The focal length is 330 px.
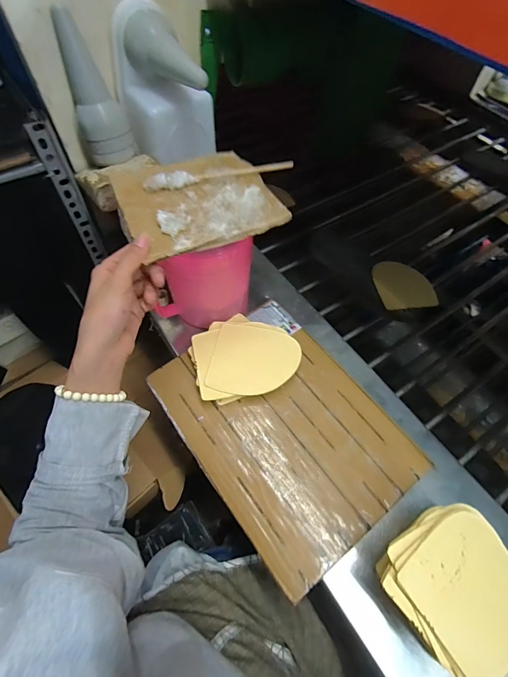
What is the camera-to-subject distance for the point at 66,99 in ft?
1.52

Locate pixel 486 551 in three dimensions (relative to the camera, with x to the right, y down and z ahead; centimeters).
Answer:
(23.3, 21.3, 33.5)

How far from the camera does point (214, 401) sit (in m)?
0.48

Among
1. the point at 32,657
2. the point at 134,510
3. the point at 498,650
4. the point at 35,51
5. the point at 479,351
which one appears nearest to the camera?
the point at 32,657

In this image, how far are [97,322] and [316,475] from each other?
315 mm

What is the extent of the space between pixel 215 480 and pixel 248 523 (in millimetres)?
65

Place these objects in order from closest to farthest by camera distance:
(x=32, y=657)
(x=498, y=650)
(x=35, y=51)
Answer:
(x=32, y=657)
(x=498, y=650)
(x=35, y=51)

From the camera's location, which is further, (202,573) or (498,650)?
(202,573)

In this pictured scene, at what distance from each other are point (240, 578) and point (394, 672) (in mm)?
214

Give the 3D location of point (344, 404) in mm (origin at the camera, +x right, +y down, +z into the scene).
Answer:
(128, 94, 476)

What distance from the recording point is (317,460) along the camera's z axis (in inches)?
17.11

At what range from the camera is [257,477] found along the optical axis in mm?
430

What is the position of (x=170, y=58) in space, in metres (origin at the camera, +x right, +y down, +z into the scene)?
(-0.102, -0.340, 0.406)

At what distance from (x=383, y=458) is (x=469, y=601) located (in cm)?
15.7

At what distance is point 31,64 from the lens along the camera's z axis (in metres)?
0.42

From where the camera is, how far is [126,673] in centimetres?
21.9

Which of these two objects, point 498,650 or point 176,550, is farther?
point 176,550

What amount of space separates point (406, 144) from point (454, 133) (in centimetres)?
13.9

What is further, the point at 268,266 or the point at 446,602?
the point at 268,266

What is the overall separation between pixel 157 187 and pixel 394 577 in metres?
0.50

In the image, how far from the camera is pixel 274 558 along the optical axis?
38.6 centimetres

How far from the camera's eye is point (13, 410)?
2.028ft

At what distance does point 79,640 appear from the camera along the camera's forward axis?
17.0 centimetres
